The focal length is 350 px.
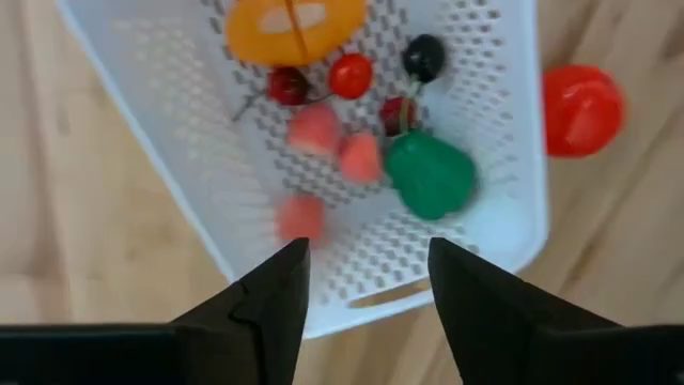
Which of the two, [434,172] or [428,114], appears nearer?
[434,172]

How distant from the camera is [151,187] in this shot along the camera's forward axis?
22.5cm

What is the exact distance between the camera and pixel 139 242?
24.2 cm

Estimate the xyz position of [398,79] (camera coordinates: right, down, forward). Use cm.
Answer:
(3.2, -7.0, 20.7)

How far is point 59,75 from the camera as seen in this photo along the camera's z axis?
0.623 ft

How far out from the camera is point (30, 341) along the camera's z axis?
34mm

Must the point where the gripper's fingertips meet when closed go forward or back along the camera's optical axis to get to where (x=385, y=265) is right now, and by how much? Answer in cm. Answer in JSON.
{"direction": "forward", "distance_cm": 9.9}

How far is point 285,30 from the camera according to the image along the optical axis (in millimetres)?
162

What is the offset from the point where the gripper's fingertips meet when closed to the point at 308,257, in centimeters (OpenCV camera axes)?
(-2.1, -0.1, -0.7)

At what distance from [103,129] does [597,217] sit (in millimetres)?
357

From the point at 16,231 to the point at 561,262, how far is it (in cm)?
40.9

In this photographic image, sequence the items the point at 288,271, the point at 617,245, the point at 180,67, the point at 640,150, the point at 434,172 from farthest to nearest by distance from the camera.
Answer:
the point at 617,245 > the point at 640,150 > the point at 434,172 > the point at 180,67 > the point at 288,271

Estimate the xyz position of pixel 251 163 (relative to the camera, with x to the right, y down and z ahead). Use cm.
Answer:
(-5.8, -2.0, 21.6)

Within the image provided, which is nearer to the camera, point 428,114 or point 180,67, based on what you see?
point 180,67

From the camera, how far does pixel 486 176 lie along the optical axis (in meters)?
0.200

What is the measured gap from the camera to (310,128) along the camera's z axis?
0.202 metres

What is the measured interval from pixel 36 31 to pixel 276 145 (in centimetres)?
13.6

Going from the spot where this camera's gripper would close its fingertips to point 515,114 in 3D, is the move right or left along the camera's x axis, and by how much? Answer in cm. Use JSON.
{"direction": "right", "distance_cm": 6.5}

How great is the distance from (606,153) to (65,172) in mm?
366

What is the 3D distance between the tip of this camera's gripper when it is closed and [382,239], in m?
0.121

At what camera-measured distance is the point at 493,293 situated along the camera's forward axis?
0.070 meters

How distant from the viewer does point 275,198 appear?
0.231m

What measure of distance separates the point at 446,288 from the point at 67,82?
226 millimetres

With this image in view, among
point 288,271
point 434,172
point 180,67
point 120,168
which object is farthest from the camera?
point 120,168

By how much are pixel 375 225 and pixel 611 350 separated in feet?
0.648

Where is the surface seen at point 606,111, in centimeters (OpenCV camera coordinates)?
(14.7, -4.7, 19.1)

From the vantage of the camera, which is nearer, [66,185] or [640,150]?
[66,185]
